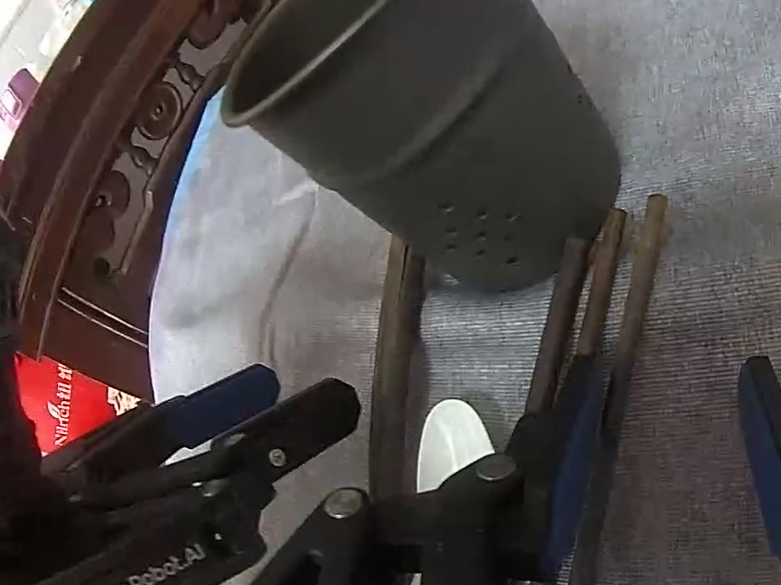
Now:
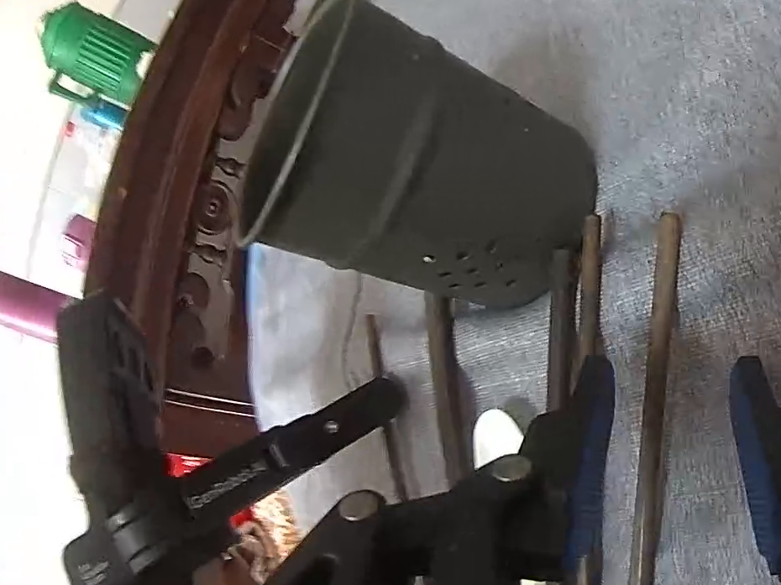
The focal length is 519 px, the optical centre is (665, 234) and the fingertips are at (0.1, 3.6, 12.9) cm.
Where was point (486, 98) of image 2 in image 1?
[550, 60]
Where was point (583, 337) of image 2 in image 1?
[581, 336]
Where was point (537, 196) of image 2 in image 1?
[565, 176]
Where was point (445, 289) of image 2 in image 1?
[436, 249]
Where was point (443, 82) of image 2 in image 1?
[519, 28]
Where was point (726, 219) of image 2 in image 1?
[770, 245]
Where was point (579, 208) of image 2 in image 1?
[601, 201]
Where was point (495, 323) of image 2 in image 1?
[473, 303]
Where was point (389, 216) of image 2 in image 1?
[427, 145]
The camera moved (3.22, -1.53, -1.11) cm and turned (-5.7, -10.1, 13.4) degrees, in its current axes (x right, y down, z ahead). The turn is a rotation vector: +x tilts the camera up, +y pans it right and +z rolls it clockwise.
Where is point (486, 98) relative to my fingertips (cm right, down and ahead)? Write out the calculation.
Same point in image 1: (550, 60)
Lens distortion: small
Without the rotation = (550, 60) rotated by (5.7, 10.1, -13.4) degrees = (597, 29)
Shift in x = 597 - 486 = 111 px
Pixels from centre = 597 - 665 = -68 px
Depth = (focal length * move right - pixels from centre * move ahead) / shift = (519 * 3.22 - (-68) * (-1.11)) / 111 = (1671.18 - 75.48) / 111 = 1595.7 / 111 = 14.4 cm
Right of the camera ~ -5.3 cm
Down from the camera ~ -4.0 cm
Offset = (right, down, depth) - fingertips = (-5.3, -4.0, 14.4) - (0.1, 3.6, 12.9) = (-5.4, -7.6, 1.5) cm
Is that point where the fingertips would close? no
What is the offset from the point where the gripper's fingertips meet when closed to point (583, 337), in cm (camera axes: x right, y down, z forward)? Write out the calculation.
Same point in image 1: (581, 336)
Lens distortion: small
Without the rotation = (581, 336) rotated by (5.7, 10.1, -13.4) degrees = (692, 289)
Shift in x = 692 - 583 = 109 px
Pixels from centre = 692 - 665 = 27 px
Depth = (focal length * move right - pixels from centre * move ahead) / shift = (519 * 3.22 - 27 * (-1.11)) / 109 = (1671.18 - (-29.97)) / 109 = 1701.15 / 109 = 15.6 cm
Right of the camera = (x - centre x) * depth / focal length = (583 - 665) * 15.6 / 519 = -2.5 cm
Down from the camera = (y - centre y) * depth / focal length = (337 - 234) * 15.6 / 519 = 3.1 cm
Offset = (right, down, depth) - fingertips = (-2.5, 3.1, 15.6) - (0.1, 3.6, 12.9) = (-2.6, -0.5, 2.7) cm
Is that point where the fingertips would close? no
